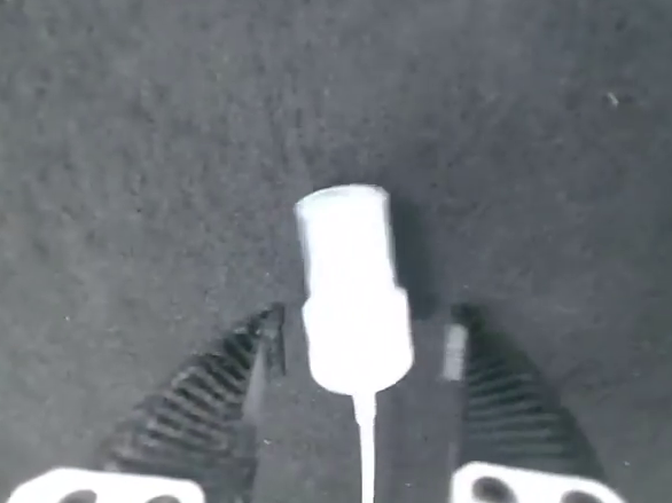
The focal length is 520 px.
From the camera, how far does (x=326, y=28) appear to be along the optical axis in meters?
0.10

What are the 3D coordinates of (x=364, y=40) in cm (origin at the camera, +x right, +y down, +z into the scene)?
(0.5, -4.0, 9.9)

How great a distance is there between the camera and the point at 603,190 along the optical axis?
0.11 meters

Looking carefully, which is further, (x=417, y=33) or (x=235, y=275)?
(x=235, y=275)

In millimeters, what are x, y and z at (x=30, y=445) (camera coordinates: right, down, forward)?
(-88, 56, 149)

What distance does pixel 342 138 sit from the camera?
10.7cm

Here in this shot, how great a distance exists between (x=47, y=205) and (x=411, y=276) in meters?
0.08

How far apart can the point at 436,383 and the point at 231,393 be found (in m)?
0.06

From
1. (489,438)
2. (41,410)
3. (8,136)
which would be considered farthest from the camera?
(41,410)

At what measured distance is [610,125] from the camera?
10.4 cm

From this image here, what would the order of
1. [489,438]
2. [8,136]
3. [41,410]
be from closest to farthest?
[489,438]
[8,136]
[41,410]

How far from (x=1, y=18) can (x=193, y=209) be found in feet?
0.17

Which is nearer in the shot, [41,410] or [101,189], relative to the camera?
[101,189]

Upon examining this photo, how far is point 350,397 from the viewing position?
0.14 m

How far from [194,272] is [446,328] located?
6.2 cm

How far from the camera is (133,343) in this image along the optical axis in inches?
5.22

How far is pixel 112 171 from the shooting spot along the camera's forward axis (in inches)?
4.45

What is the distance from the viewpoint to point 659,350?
126mm

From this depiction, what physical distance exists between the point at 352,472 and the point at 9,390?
0.326 ft

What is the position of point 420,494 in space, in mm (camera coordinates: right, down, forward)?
(25, 72, 155)

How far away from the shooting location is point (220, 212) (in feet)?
0.38

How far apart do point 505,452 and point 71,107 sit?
105 millimetres

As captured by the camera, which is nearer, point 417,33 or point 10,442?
point 417,33
